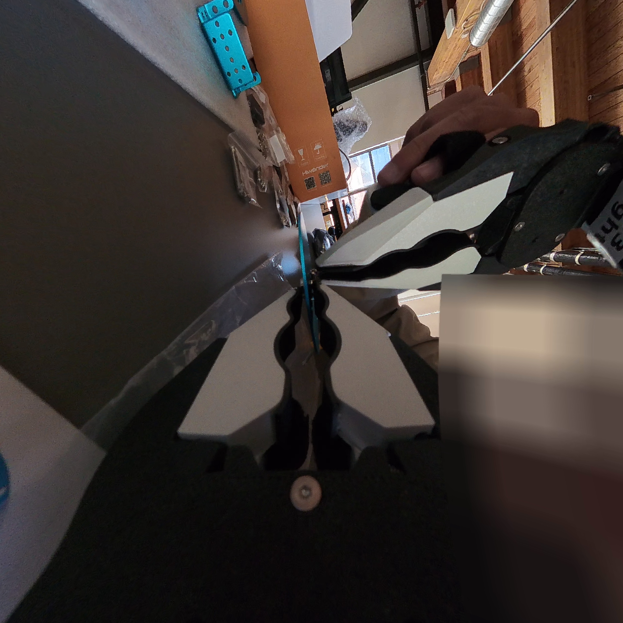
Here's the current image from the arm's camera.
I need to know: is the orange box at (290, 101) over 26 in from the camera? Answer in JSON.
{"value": false}
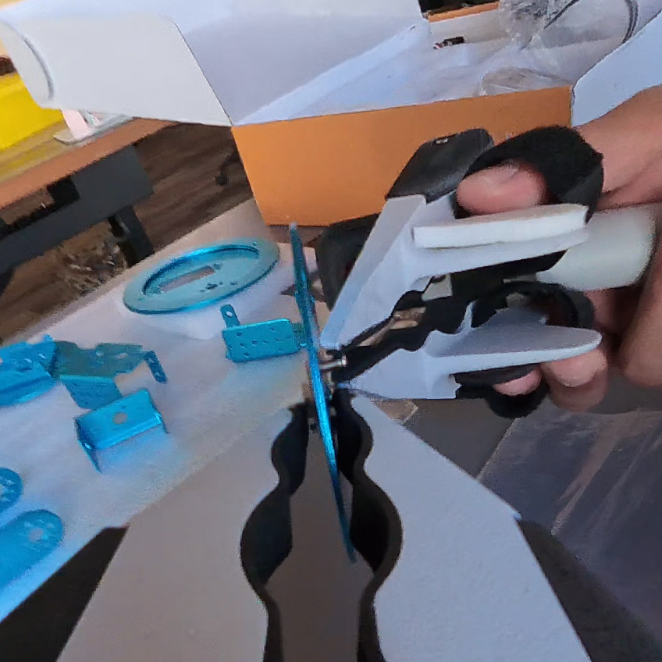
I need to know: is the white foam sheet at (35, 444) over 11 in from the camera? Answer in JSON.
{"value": true}
